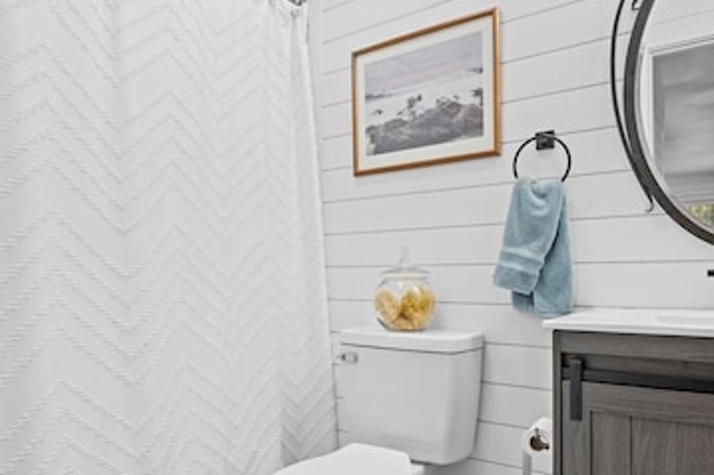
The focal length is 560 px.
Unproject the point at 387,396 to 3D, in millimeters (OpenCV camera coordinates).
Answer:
(100, 504, 1713)

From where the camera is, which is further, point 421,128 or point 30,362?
point 421,128

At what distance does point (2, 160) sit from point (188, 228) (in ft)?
1.69

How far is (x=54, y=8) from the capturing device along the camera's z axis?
4.77 ft

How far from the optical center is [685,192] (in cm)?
143

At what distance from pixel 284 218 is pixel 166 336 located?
2.10ft

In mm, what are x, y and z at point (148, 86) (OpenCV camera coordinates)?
(-577, -408, 1660)

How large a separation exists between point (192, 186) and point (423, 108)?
31.4 inches

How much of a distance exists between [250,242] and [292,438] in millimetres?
747

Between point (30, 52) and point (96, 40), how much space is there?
19 centimetres

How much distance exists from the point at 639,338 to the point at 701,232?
50 cm

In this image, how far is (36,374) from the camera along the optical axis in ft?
4.25

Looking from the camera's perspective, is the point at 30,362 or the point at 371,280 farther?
the point at 371,280

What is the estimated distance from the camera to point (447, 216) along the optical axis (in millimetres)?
1869

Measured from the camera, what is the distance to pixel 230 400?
178cm

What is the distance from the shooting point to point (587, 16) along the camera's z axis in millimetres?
1620

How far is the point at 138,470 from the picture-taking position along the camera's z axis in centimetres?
148

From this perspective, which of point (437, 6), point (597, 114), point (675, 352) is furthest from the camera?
point (437, 6)

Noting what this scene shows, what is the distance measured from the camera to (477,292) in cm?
178

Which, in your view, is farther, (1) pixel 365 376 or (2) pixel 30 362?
(1) pixel 365 376

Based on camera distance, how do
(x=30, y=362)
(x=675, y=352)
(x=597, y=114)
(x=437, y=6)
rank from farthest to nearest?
(x=437, y=6)
(x=597, y=114)
(x=30, y=362)
(x=675, y=352)

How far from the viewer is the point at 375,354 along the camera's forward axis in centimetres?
175

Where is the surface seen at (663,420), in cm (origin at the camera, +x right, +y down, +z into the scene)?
(59, 35, 101)
